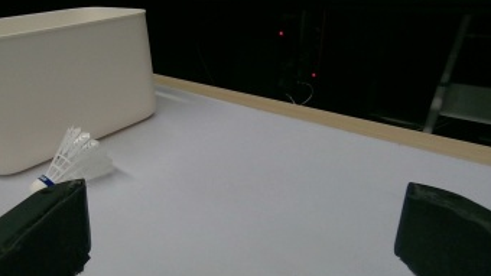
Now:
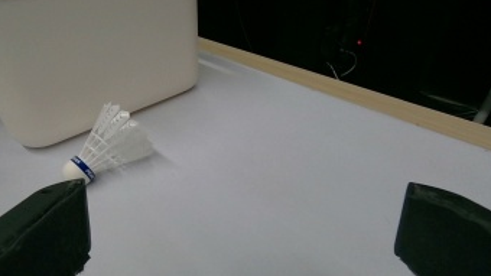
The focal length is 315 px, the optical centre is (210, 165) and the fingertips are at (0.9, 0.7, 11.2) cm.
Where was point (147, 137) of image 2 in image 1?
[107, 155]
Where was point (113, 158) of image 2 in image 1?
[76, 175]
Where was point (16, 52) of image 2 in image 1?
out of view
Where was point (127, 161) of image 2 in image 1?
[90, 177]
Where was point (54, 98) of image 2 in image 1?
[21, 128]
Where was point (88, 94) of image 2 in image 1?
[53, 123]
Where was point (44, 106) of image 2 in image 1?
[11, 134]
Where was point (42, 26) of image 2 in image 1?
[10, 65]
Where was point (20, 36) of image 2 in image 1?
out of view
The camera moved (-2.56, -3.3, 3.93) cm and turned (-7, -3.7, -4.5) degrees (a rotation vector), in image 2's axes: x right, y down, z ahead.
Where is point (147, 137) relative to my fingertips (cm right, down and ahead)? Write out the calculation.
Match in image 1: (107, 155)
Lens distortion: small
With the camera's turn undone = (107, 155) rotated by (7, 3.7, 4.5) degrees = (131, 109)
Shift in y = 109 - 137 = -28 px
Pixels from centre = 109 - 165 = -56 px
Depth = (focal length * move down - pixels from centre * move ahead) / shift = (315 * (-3.3) - (-56) * 3.93) / (-28) = (-1039.5 - (-220.08)) / (-28) = -819.42 / (-28) = 29.3 cm
Right of the camera = (x - centre x) * depth / focal length = (147 - 210) * 29.3 / 315 = -5.9 cm
Down from the camera = (y - centre y) * depth / focal length = (137 - 165) * 29.3 / 315 = -2.6 cm
From the fingertips = (right, down, depth) - fingertips = (-5.9, -2.6, 29.3) - (0.9, 0.7, 11.2) = (-6.8, -3.3, 18.1) cm
Between the fingers? no
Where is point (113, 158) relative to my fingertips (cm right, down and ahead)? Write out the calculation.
Match in image 1: (76, 175)
Lens distortion: small
With the camera's turn undone = (76, 175) rotated by (7, 3.7, 4.5) degrees = (100, 127)
Shift in y = 127 - 158 = -31 px
Pixels from centre = 127 - 165 = -38 px
Depth = (focal length * move down - pixels from centre * move ahead) / shift = (315 * (-3.3) - (-38) * 3.93) / (-31) = (-1039.5 - (-149.34)) / (-31) = -890.16 / (-31) = 28.7 cm
Right of the camera = (x - centre x) * depth / focal length = (113 - 210) * 28.7 / 315 = -8.8 cm
Down from the camera = (y - centre y) * depth / focal length = (158 - 165) * 28.7 / 315 = -0.6 cm
From the fingertips = (right, down, depth) - fingertips = (-8.8, -0.6, 28.7) - (0.9, 0.7, 11.2) = (-9.7, -1.3, 17.5) cm
Between the fingers? no
